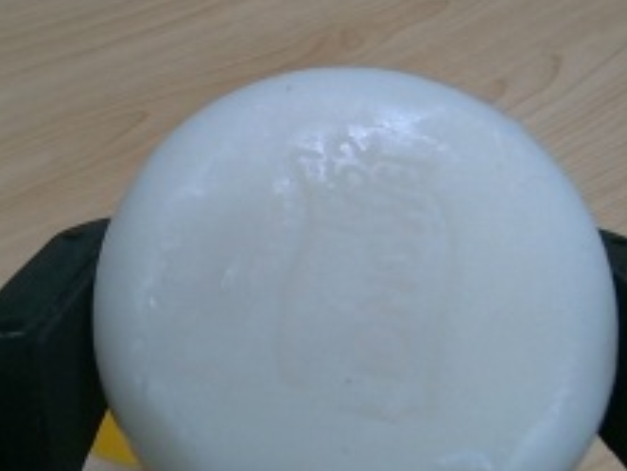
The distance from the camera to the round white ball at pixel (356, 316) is 71 millimetres.
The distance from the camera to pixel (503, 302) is 72 millimetres.
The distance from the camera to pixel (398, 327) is 71 millimetres.
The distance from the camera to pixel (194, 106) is 270 millimetres.
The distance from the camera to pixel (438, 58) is 294 millimetres.
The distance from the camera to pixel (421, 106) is 80 millimetres.
